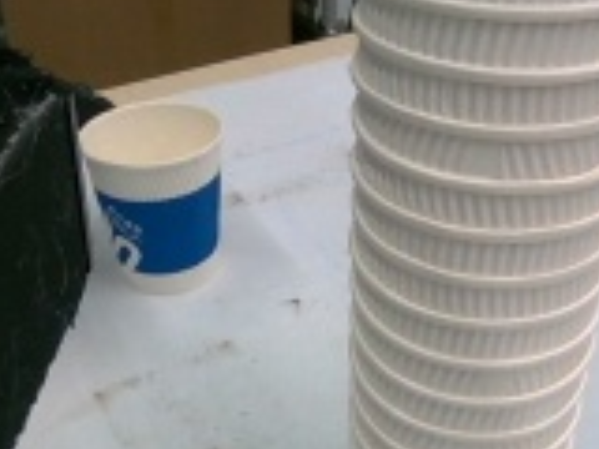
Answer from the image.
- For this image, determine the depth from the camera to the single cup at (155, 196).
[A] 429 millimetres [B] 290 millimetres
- A
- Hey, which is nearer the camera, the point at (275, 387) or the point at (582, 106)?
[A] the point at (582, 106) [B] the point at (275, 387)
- A
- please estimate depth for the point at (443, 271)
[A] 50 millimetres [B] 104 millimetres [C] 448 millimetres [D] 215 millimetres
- D
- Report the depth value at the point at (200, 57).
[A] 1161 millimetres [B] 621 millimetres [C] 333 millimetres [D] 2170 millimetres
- D
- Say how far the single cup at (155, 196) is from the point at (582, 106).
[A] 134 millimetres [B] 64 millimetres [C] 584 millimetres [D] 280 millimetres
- D
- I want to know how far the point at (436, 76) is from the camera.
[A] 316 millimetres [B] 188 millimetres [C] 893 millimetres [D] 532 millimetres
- B
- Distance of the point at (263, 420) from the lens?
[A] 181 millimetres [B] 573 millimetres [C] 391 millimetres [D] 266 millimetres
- C
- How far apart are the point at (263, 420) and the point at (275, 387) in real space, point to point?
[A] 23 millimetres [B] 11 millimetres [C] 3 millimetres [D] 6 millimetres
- A
